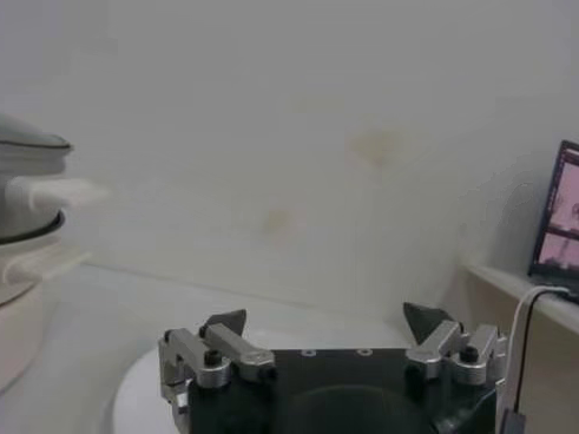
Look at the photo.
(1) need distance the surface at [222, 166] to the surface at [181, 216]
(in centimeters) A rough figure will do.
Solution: about 11 centimeters
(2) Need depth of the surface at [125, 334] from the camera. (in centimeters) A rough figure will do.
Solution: about 49 centimeters
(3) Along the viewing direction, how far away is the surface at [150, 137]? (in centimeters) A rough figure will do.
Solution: about 67 centimeters
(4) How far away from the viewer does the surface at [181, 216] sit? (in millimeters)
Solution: about 695 millimeters
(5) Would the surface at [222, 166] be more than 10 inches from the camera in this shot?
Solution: yes
